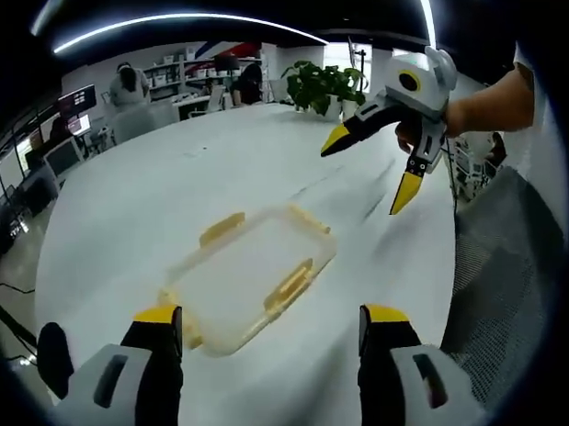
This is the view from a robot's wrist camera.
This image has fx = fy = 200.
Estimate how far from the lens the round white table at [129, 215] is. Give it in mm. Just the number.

252

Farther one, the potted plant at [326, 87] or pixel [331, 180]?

potted plant at [326, 87]

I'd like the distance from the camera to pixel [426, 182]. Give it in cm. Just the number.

37.2

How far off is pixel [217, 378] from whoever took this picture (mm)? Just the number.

103

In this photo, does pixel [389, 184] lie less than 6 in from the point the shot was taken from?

No.

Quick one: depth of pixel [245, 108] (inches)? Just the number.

41.3

